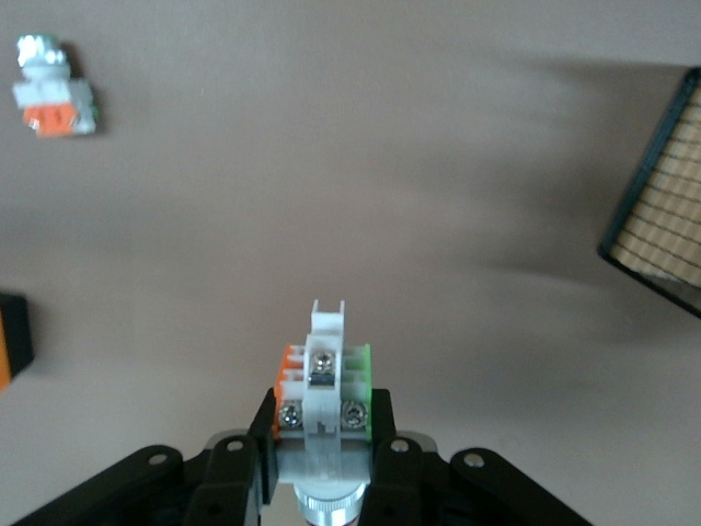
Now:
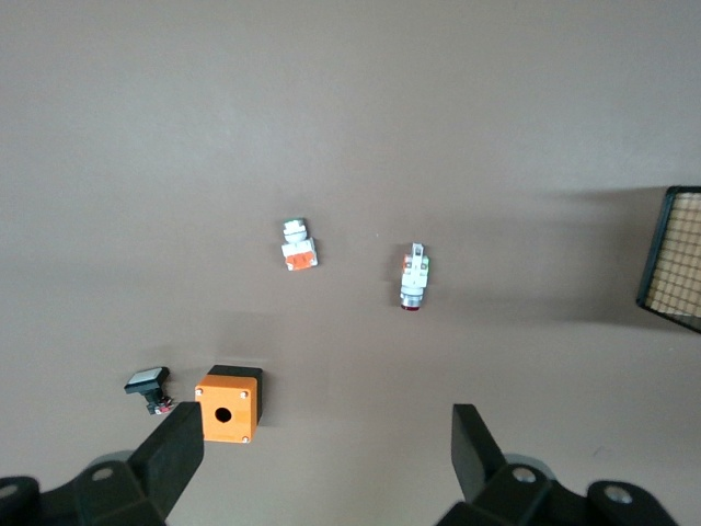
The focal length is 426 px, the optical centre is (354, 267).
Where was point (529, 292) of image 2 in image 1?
[446, 216]
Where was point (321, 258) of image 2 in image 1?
[105, 121]
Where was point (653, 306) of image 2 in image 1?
[621, 258]
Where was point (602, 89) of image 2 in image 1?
out of view
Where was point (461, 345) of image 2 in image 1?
[335, 287]
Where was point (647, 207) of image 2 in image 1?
[649, 100]
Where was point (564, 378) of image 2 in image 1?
[478, 346]
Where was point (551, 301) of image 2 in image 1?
[476, 235]
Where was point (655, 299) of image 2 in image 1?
[626, 248]
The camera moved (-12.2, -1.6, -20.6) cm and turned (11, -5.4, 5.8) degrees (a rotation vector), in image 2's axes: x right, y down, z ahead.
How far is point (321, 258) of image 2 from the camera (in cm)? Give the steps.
In image 1: (105, 121)
Lens distortion: small
Corrected for the turn = (105, 121) rotated by (-11, 5.4, -5.8) degrees = (156, 234)
Parallax in x = 156 - 321 = -165 px
Pixels from centre = 156 - 354 = -198 px
Depth = (focal length · move right - pixels from centre · move ahead) / parallax = (426 · (-12.2) - (-198) · (-20.6)) / (-165) = (-5197.2 - 4078.8) / (-165) = -9276 / (-165) = 56.2 cm
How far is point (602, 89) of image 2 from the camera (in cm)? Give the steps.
In image 1: out of view, so can't triangulate
Estimated depth ≈ 50.5 cm
